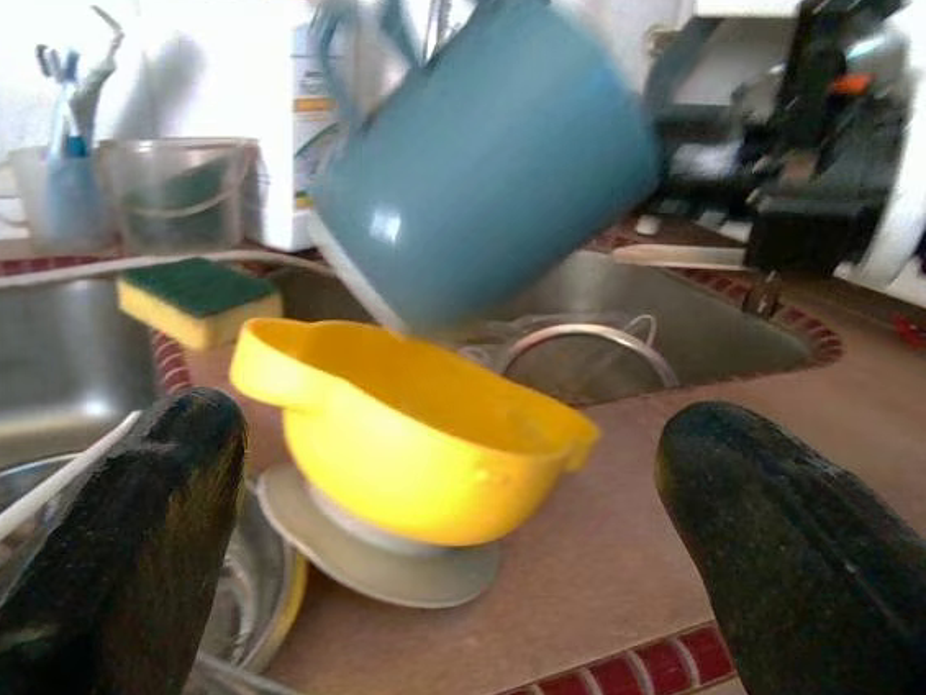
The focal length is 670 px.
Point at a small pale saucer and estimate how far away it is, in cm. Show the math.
Pixel: (371, 556)
Edges: (259, 505), (486, 590)
Apparent span = √((486 - 259)² + (590 - 505)²) = 242 px
Physical span ≈ 8.8 cm
Depth = focal length · physical span / apparent span = 670 · 8.8 / 242 = 24.4 cm
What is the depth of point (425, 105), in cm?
18.8
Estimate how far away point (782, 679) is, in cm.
7.1
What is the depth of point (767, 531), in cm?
7.5
